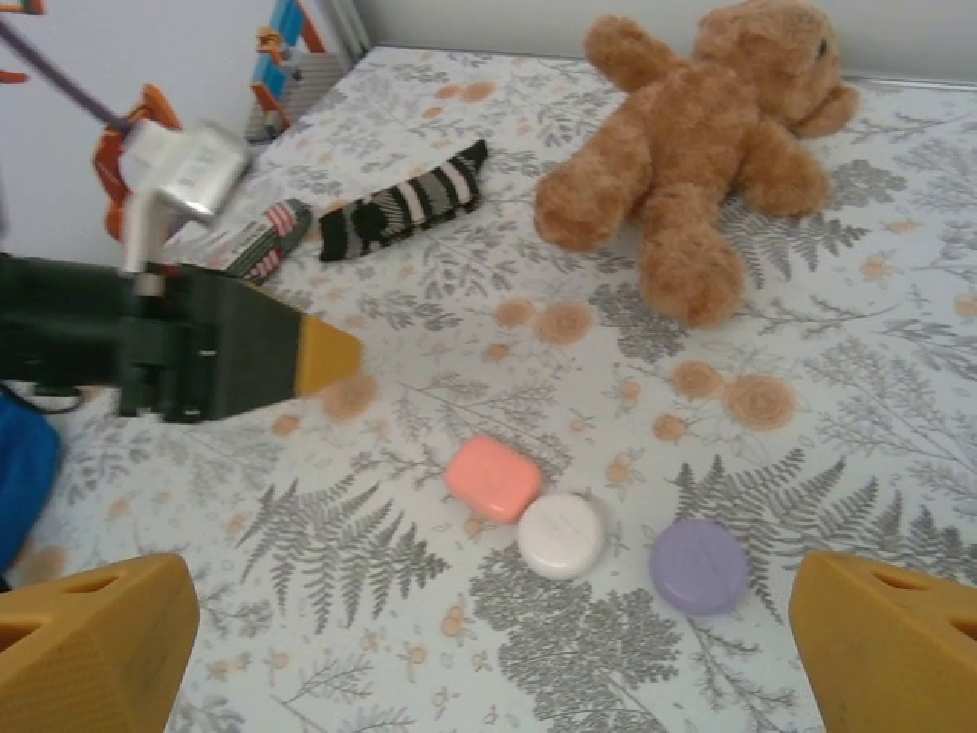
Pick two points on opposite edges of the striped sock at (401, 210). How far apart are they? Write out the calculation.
True span: about 16.4 cm
Opposite edges: (322, 248), (477, 175)
Span in the image = sqrt((477 - 322)^2 + (248 - 175)^2) = 171 px
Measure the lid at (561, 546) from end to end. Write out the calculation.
True span: about 4.8 cm
Opposite edges: (561, 494), (561, 579)
Span in the image = 579 - 494 = 85 px
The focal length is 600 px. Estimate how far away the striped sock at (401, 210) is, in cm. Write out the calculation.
Depth = focal length * true span / span in the image = 600 * 16.4 / 171 = 57.5 cm
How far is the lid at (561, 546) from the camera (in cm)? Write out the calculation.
Depth = focal length * true span / span in the image = 600 * 4.8 / 85 = 33.9 cm
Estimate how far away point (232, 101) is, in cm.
77.0
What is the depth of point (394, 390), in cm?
45.9
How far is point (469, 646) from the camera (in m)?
0.336
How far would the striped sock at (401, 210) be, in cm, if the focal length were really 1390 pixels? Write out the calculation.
Depth = focal length * true span / span in the image = 1390 * 16.4 / 171 = 133.3 cm
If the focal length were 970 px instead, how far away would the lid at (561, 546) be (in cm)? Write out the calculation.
Depth = focal length * true span / span in the image = 970 * 4.8 / 85 = 54.8 cm
